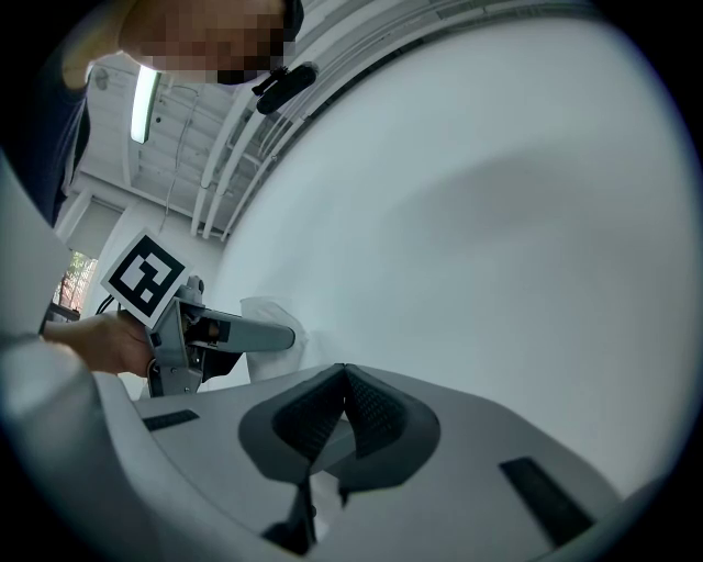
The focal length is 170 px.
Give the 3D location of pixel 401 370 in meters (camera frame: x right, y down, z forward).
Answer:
(0.048, 0.085, 0.145)

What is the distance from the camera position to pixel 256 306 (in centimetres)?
19.0

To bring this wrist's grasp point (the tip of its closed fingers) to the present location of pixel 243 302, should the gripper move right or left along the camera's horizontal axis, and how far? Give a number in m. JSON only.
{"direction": "left", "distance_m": 0.132}

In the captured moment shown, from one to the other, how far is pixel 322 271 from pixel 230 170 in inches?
59.50

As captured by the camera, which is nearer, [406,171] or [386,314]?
[386,314]

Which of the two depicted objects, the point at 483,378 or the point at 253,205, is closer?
the point at 483,378

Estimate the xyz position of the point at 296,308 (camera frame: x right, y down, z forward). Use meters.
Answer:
(-0.101, 0.049, 0.289)

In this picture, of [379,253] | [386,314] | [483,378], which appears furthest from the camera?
[379,253]

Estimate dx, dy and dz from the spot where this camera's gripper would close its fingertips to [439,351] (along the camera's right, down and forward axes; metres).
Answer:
(0.083, 0.008, 0.022)

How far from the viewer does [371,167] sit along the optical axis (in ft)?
0.87

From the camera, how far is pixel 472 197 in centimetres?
14.0

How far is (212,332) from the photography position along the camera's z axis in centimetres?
12.8

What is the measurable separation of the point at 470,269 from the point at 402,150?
0.23m

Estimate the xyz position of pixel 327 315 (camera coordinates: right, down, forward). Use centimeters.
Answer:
(-3.4, 4.8, 23.1)

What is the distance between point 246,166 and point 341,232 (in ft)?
5.40

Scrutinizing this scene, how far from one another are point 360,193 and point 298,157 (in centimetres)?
68.0

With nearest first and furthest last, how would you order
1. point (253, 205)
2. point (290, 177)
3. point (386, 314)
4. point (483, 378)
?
point (483, 378) < point (386, 314) < point (290, 177) < point (253, 205)

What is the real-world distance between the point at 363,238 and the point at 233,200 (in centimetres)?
193.5

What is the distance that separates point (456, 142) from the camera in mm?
165

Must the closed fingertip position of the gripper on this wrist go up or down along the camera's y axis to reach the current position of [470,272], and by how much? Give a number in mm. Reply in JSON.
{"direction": "up", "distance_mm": 61}

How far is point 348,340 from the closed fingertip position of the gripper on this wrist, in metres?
0.09

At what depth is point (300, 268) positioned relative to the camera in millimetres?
317

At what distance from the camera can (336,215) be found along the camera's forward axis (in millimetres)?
288

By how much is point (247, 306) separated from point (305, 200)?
33.2 centimetres

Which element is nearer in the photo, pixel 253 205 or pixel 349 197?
pixel 349 197

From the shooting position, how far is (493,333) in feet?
0.34

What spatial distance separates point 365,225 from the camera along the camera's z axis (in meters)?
0.23
